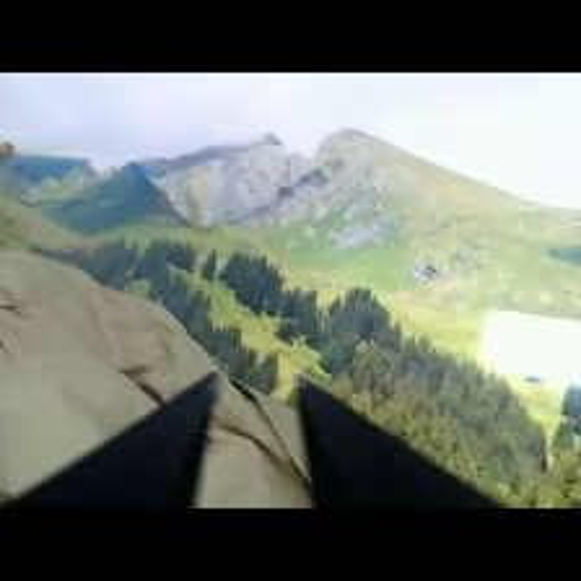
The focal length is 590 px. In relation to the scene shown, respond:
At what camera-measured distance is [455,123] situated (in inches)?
22.66

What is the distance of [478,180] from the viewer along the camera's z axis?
1.831ft

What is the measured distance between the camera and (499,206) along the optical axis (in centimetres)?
54.1

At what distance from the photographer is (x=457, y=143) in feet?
1.876

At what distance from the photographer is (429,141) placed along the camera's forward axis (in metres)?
0.586

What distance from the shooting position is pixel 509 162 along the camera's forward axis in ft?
1.796

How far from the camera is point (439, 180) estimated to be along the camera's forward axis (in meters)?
0.573

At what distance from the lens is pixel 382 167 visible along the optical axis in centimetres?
60.1

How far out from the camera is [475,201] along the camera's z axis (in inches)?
21.70
